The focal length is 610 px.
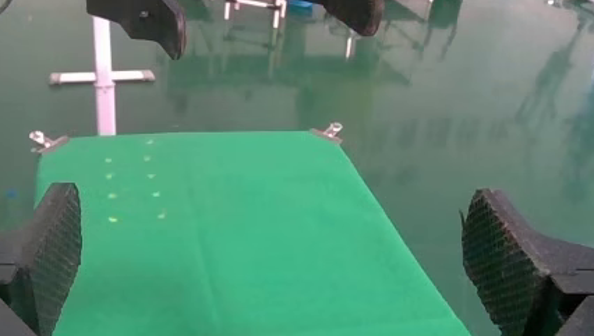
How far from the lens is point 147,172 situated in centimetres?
103.8

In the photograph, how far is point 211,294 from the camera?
813 mm

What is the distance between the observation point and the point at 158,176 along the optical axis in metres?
1.03

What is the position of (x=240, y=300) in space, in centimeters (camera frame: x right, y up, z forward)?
(-7.7, -17.8, 81.2)

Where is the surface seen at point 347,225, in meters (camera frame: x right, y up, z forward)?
(0.077, -0.089, 0.962)

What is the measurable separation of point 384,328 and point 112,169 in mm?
540

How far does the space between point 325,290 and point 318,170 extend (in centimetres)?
28.8

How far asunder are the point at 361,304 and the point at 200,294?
217 millimetres

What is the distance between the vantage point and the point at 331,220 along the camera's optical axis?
3.173 ft

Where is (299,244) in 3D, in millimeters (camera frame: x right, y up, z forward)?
(1, -115, 915)

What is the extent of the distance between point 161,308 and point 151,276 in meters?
0.06

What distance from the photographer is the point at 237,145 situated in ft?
3.71

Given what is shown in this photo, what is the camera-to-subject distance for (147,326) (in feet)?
2.48

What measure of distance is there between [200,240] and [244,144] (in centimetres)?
27.9

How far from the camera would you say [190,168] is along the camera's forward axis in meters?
1.06

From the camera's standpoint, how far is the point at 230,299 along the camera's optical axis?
0.81m

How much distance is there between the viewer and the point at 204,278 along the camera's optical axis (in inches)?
33.00
